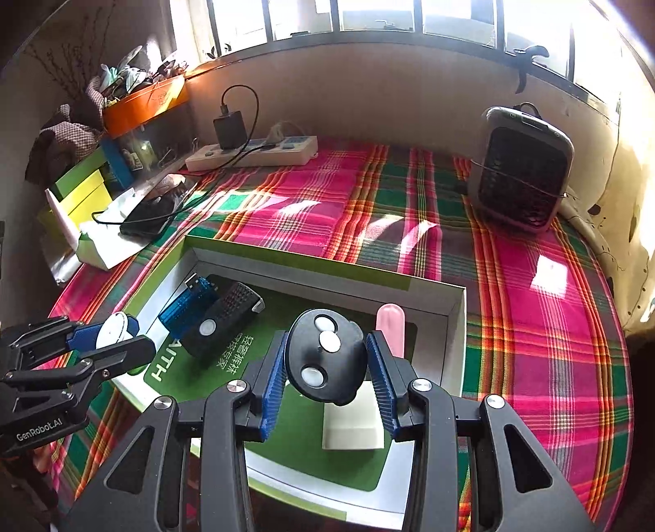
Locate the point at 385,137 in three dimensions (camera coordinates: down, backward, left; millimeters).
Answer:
(-248, -400, -109)

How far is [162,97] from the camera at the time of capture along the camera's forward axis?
0.363 m

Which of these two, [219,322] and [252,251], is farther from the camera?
[252,251]

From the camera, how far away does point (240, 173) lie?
14.57 inches

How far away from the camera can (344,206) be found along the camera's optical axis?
0.906ft

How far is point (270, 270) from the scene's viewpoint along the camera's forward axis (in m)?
0.202

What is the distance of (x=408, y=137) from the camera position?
383 millimetres

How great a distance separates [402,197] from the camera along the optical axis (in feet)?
0.932

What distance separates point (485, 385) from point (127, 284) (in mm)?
362

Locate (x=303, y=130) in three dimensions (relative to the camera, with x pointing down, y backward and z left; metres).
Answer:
(-0.286, -0.440, 0.044)

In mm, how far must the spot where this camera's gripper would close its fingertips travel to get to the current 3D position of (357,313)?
58

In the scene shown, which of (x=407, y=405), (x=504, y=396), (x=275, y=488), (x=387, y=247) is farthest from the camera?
(x=387, y=247)

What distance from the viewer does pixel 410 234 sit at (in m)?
0.235

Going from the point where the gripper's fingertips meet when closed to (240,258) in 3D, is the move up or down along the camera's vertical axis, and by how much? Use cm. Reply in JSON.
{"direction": "up", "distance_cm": 5.1}

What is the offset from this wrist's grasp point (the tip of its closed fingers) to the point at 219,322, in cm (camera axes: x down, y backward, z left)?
(-0.4, -3.2, 7.4)

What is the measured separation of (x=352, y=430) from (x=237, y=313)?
107mm

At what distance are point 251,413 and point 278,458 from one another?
81 millimetres

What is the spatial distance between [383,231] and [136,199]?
366 mm

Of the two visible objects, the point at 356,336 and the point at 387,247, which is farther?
the point at 387,247

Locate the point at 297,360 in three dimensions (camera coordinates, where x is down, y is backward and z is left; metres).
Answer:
(0.037, -0.103, 0.012)

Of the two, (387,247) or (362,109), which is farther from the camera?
(362,109)

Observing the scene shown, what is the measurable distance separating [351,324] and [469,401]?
6.9cm

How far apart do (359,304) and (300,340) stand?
0.276 ft

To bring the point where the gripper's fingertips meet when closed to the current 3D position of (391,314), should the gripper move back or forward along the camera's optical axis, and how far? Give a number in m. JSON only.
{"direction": "forward", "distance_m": 0.020}

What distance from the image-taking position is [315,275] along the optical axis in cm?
18.7

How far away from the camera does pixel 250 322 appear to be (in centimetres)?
18.5

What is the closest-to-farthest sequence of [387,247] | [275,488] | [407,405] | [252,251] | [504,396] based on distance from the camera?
[407,405] < [275,488] < [504,396] < [252,251] < [387,247]
